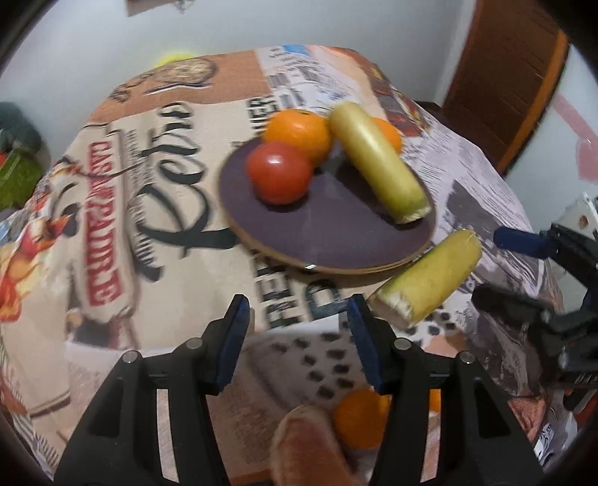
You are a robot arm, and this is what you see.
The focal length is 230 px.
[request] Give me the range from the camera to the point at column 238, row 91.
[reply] Around 312 mm.
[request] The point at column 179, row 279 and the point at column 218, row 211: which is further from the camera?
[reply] The point at column 218, row 211.
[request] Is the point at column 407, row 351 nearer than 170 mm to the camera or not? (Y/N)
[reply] Y.
